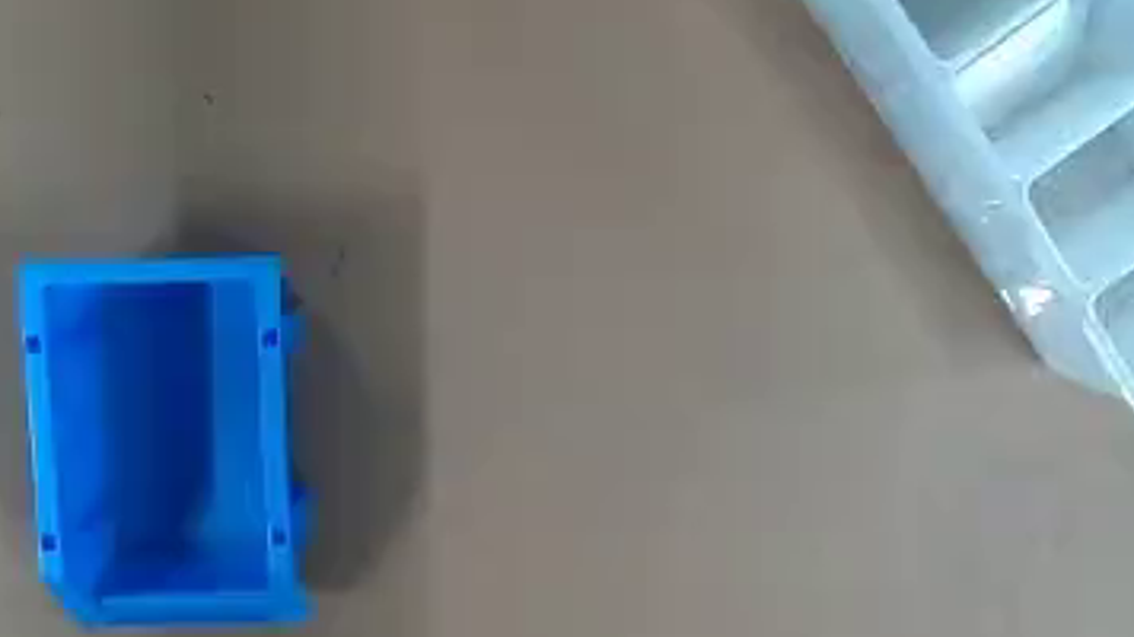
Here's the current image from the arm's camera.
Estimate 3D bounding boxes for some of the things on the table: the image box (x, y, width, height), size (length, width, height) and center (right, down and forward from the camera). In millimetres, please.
1. blue plastic box: [19, 255, 290, 369]; [174, 116, 79]; [-178, 58, 564] mm

